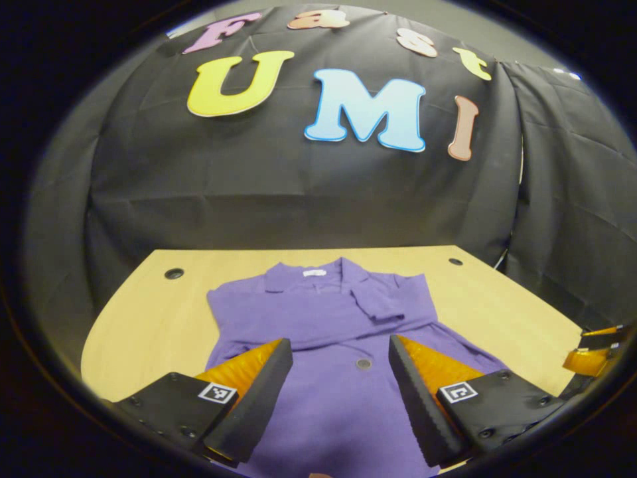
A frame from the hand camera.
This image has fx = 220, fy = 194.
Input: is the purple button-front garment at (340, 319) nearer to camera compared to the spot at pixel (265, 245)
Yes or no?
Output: Yes
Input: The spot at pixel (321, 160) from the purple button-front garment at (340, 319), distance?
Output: Just about 49.4 cm.
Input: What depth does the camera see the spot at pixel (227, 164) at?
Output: The depth is 58.1 cm.
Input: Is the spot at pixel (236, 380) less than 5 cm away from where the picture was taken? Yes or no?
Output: No
